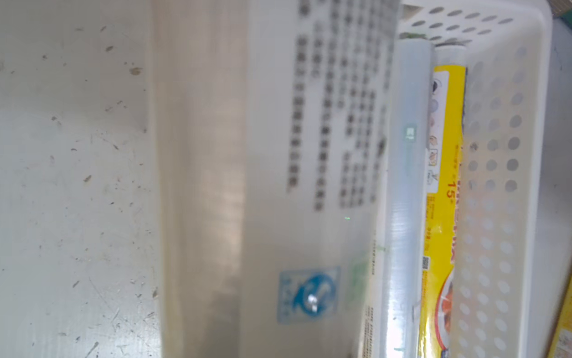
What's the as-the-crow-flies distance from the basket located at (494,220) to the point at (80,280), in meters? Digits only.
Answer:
0.316
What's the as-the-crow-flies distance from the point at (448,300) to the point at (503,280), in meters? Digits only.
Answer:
0.042
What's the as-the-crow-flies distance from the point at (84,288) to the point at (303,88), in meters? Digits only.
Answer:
0.227
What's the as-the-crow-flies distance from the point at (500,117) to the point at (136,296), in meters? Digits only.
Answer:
0.306
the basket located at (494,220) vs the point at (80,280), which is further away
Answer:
basket located at (494,220)
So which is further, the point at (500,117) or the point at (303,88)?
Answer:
point at (500,117)
